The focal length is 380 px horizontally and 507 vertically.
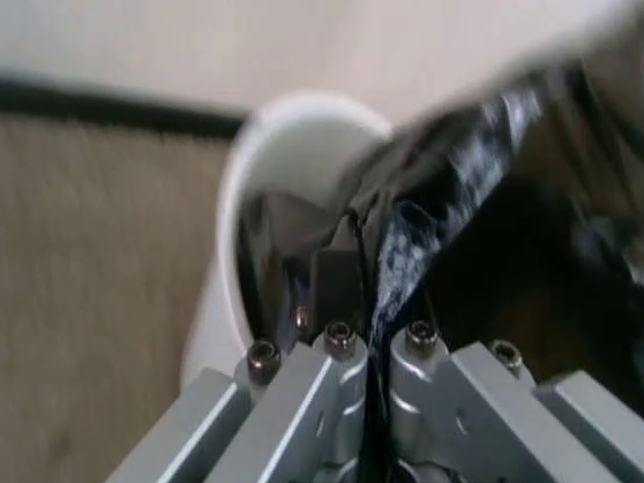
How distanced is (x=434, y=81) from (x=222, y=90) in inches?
14.29

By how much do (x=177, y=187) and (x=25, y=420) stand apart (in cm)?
27.6

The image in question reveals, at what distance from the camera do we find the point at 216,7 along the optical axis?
0.434 metres

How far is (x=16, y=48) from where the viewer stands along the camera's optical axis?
0.396m

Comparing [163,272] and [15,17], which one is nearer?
[15,17]

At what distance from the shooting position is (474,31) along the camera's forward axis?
592 millimetres

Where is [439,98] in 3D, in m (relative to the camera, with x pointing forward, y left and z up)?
(0.689, -0.217, 0.199)

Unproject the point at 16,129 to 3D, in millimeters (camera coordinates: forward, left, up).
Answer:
(455, 375, 103)

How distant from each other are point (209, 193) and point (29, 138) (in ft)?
0.743

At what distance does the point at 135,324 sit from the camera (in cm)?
45.5

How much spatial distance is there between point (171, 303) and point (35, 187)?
0.627 feet

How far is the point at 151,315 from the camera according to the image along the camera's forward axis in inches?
18.42

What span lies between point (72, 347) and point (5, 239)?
120 millimetres

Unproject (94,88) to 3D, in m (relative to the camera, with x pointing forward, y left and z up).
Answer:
(0.457, 0.281, 0.142)

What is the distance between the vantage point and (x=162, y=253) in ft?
1.650

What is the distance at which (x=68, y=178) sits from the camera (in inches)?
18.60

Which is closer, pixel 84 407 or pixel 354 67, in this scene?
pixel 84 407

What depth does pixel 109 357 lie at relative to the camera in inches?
16.82

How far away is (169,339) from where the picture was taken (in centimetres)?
46.8

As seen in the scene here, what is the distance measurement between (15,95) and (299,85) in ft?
1.154
